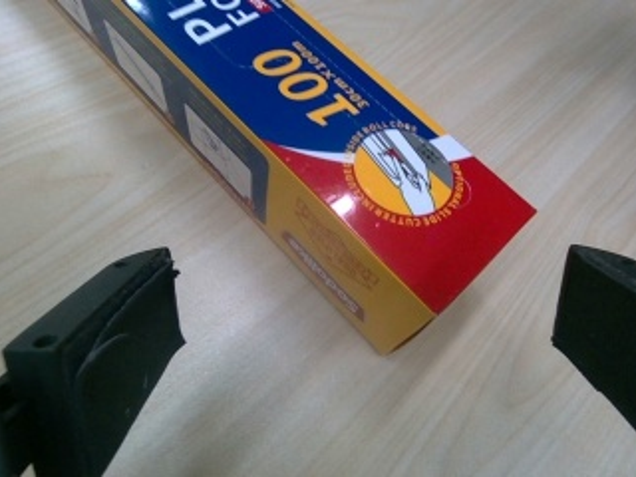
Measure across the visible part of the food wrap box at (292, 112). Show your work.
Physical size ~ 6.7 cm
Opposite edges: (221, 180), (353, 54)
Apparent size = sqrt((353 - 221)**2 + (180 - 54)**2) = 182 px
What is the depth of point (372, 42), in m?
0.236
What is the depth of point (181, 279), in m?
0.158
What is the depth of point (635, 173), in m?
0.228
